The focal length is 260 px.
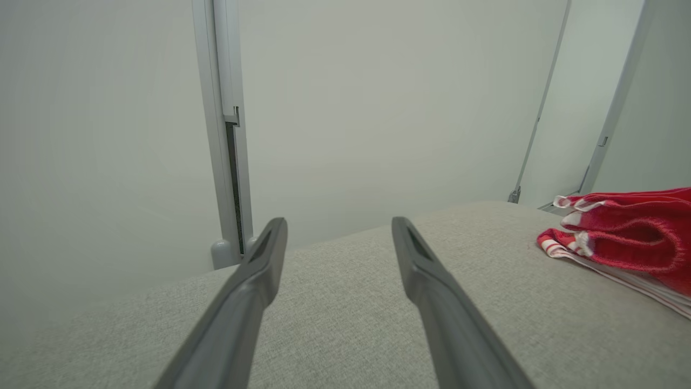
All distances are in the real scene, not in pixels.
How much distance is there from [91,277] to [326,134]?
1.686ft

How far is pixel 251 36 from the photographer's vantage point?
1.455 feet

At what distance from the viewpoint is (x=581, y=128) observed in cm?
114.0

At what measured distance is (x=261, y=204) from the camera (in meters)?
0.562

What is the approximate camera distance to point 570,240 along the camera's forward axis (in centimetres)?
30.3

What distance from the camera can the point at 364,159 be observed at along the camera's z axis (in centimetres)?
65.0

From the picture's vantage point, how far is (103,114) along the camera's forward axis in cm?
38.8

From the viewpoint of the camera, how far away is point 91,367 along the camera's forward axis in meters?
0.159

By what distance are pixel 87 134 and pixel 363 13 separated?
0.525 metres

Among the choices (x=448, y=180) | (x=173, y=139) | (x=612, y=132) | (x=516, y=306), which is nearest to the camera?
(x=516, y=306)

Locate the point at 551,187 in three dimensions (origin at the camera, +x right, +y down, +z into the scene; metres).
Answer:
(0.953, -0.083, 1.211)

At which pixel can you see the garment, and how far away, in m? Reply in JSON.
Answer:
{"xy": [632, 238], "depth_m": 0.254}

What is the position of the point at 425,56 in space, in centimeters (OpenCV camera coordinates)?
(19.2, -35.9, 63.5)

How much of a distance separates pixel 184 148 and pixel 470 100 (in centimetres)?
73.8

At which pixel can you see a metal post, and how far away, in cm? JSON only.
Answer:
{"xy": [222, 135], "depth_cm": 48.9}

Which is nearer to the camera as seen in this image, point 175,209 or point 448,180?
point 175,209

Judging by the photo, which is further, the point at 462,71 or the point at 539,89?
the point at 539,89

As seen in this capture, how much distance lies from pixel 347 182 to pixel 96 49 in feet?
1.621

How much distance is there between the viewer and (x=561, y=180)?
123.6 cm
